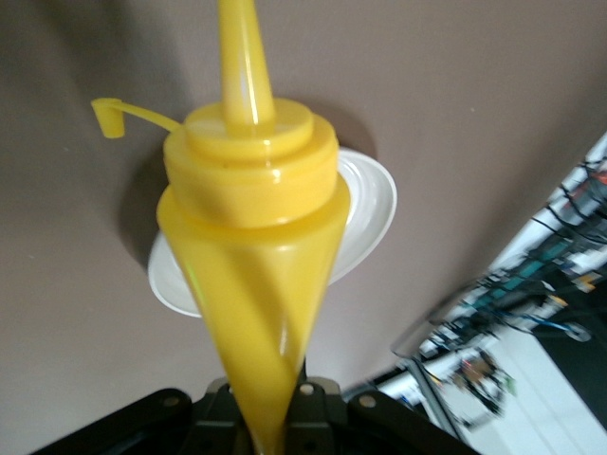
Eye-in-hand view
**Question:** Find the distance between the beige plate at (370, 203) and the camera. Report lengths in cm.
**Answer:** 31.1 cm

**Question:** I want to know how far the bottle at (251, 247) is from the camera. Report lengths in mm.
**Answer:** 75 mm

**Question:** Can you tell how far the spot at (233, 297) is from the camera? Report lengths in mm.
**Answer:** 81 mm

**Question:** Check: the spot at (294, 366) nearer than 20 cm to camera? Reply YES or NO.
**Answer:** YES

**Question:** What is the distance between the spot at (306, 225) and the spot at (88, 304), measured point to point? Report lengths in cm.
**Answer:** 28.1 cm

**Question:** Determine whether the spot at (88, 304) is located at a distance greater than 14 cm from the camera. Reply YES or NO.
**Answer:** YES

